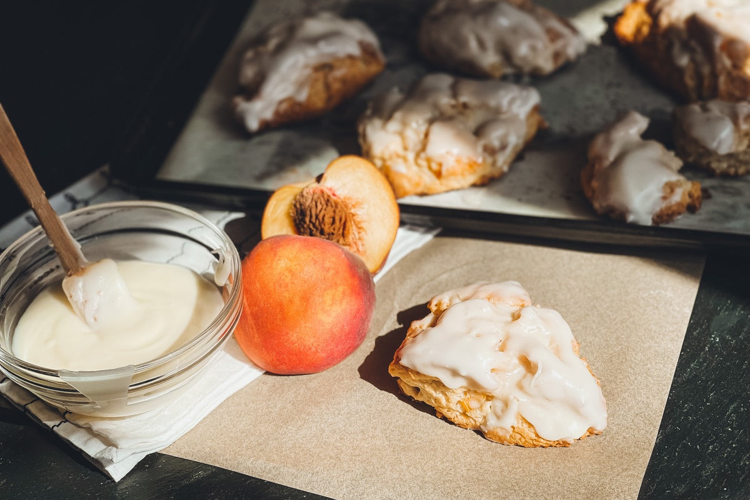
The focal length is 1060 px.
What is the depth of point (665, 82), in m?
0.719
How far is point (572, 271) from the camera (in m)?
0.601
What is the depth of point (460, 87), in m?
0.678
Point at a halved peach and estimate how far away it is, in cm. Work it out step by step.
Position in the image: (340, 209)
Opposite edges: (267, 203), (398, 215)
Size in the image = sqrt((398 - 267)^2 + (215 - 203)^2) = 132 px
Actual size ≈ 7.3 cm
Depth = focal length * actual size / size in the image = 1060 * 7.3 / 132 = 58.6 cm
